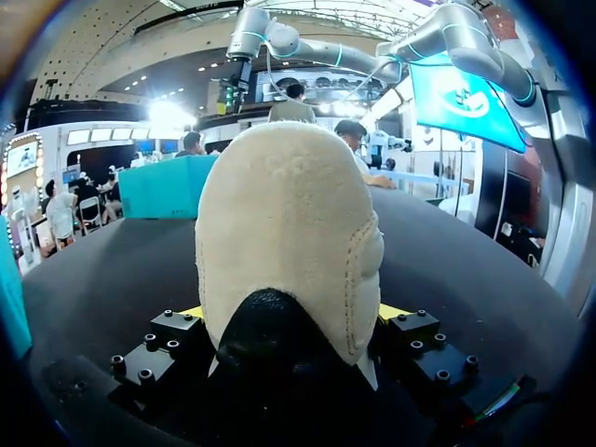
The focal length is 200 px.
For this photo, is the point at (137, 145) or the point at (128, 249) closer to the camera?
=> point at (128, 249)
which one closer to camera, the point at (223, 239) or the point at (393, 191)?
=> point at (223, 239)
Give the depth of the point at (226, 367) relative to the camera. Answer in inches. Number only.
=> 2
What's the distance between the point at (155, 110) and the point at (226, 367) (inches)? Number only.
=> 276
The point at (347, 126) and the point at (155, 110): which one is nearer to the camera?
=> point at (347, 126)
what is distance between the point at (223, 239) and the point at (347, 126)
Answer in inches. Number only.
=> 58
